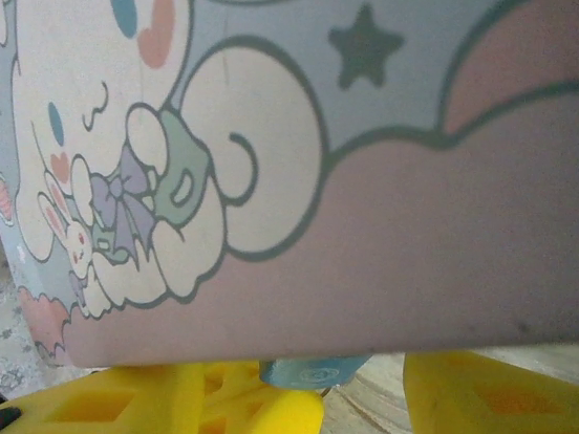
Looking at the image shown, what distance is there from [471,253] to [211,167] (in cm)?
3.4

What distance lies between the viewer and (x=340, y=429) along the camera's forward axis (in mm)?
147

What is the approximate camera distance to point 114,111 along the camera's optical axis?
0.065 metres

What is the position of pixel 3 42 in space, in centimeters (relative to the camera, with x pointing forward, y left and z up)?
(8.4, 5.9, 3.6)

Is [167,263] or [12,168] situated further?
[12,168]

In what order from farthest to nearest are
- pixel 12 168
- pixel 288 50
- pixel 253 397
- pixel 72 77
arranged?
pixel 253 397 → pixel 12 168 → pixel 72 77 → pixel 288 50

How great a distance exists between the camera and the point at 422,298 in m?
0.044

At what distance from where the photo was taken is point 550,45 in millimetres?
35

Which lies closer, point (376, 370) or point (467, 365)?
point (467, 365)

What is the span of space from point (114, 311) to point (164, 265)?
20mm

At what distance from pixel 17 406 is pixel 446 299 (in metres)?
0.069

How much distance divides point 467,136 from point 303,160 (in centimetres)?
1.8

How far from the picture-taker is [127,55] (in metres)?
0.060

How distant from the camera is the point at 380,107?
4.3cm

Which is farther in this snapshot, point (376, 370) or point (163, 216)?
point (376, 370)

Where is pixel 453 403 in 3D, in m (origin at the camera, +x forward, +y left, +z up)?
(0.065, -0.026, -0.030)

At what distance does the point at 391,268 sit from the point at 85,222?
0.197ft

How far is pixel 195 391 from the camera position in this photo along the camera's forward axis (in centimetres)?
8.9

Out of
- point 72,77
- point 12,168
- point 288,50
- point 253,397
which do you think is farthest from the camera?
point 253,397

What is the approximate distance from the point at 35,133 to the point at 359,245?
7.4 cm

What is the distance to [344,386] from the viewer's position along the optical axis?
14.1 cm

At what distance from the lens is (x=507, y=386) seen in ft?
0.233

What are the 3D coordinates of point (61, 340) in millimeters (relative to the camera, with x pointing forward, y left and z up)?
(100, 55, -30)
